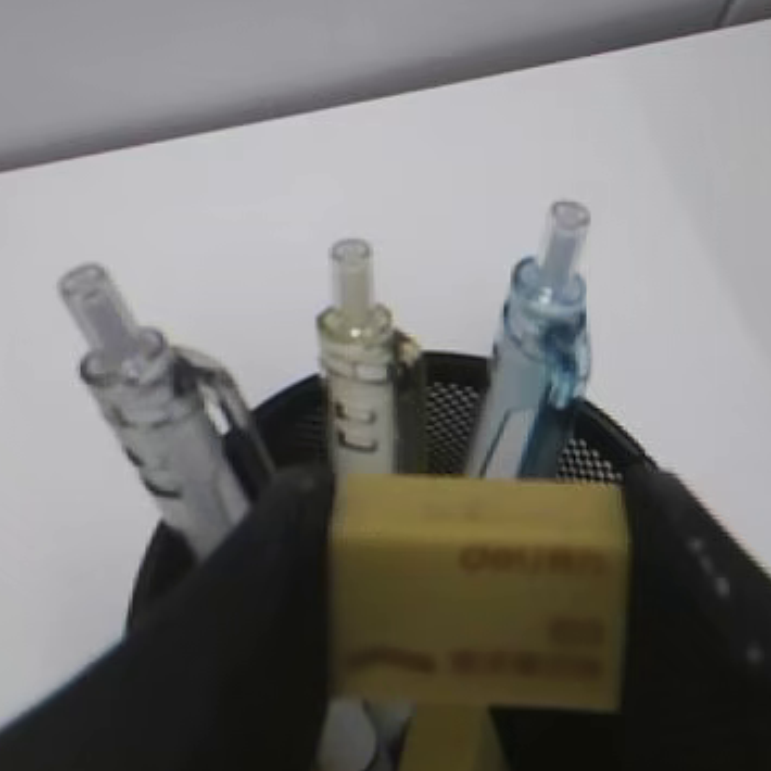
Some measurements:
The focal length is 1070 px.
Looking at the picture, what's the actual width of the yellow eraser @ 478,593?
2.9 centimetres
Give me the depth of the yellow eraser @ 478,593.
10.5 centimetres
